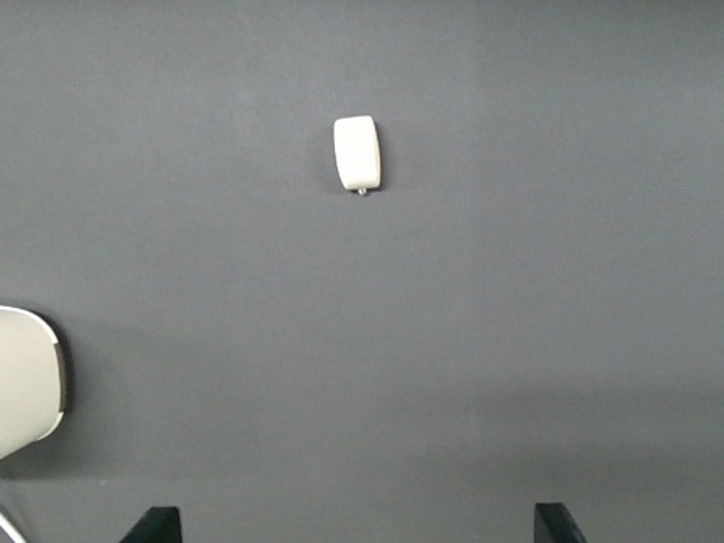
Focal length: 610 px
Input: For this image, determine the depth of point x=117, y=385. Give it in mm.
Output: 600 mm
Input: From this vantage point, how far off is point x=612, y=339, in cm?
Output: 55.0 cm
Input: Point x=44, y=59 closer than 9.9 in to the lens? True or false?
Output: False
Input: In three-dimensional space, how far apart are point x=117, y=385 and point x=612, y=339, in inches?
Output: 18.9 in
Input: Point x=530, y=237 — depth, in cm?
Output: 55.1 cm
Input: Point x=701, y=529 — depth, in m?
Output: 0.555 m
